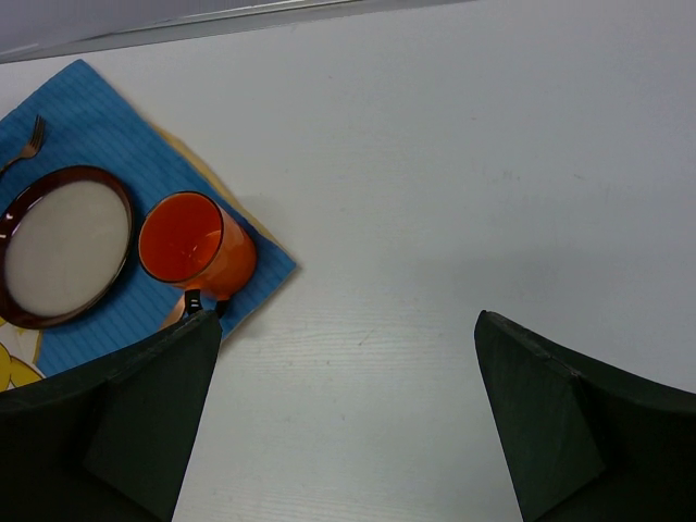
(1) Pushed sideways the long way to the frame's border, which border does the mug hit, left or right?
Solution: right
(2) If the camera panned left, would the mug's distance from the centre of the view grow?
Solution: no
